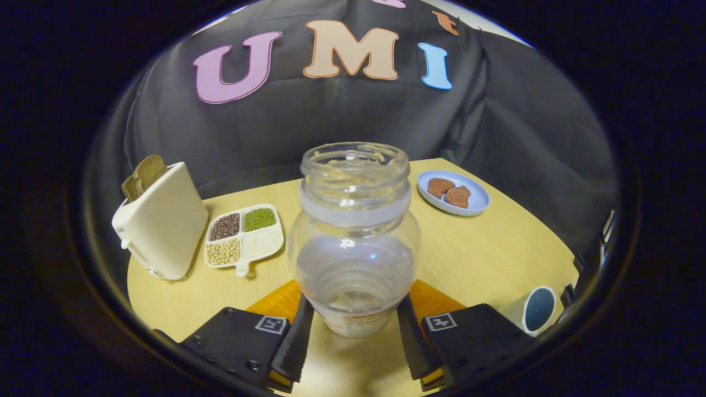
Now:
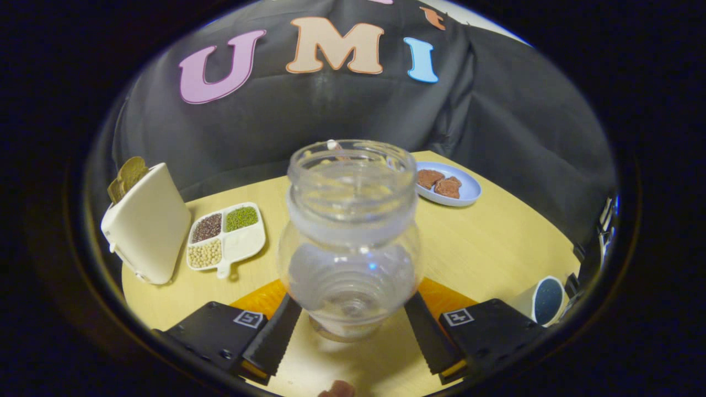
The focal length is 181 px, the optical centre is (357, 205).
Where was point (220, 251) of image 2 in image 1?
[238, 250]
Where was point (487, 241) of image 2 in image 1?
[491, 250]
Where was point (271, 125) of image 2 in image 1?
[288, 128]
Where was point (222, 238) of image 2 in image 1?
[240, 237]
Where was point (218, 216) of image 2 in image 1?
[236, 216]
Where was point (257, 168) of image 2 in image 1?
[273, 169]
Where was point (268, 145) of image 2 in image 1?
[285, 147]
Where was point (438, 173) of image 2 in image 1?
[449, 182]
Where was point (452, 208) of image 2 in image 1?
[459, 217]
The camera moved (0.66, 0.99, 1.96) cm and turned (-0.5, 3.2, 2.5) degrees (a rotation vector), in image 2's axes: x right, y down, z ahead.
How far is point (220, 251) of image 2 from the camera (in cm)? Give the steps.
In image 1: (238, 250)
Lens distortion: too large to triangulate
Depth by eye: about 20.4 cm
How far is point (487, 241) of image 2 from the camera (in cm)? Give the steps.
In image 1: (491, 250)
Lens distortion: too large to triangulate
Depth by eye: about 26.0 cm
